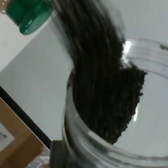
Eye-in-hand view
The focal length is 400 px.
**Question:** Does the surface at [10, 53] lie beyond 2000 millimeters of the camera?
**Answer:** no

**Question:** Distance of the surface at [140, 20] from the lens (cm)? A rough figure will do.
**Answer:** 92 centimeters

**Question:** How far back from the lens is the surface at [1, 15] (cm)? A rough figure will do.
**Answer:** 55 centimeters

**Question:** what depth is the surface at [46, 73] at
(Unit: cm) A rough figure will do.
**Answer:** 109 centimeters

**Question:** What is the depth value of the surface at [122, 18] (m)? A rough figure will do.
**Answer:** 0.93 meters

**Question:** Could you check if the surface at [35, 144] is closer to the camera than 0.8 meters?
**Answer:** no

